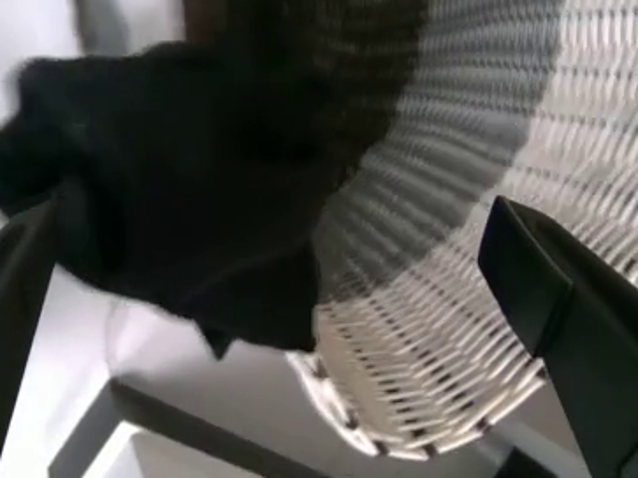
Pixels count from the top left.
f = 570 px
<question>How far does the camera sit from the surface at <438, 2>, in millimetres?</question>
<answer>About 518 millimetres.</answer>
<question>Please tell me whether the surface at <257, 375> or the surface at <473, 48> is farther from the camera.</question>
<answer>The surface at <257, 375>.</answer>
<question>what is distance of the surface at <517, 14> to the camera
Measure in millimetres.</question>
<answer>About 453 millimetres.</answer>
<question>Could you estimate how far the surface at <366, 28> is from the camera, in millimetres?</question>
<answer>About 562 millimetres.</answer>
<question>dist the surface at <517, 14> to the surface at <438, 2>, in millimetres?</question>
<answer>About 88 millimetres.</answer>
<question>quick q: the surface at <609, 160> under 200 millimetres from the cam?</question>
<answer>No.</answer>
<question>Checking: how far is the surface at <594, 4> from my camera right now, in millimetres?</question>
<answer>About 401 millimetres.</answer>
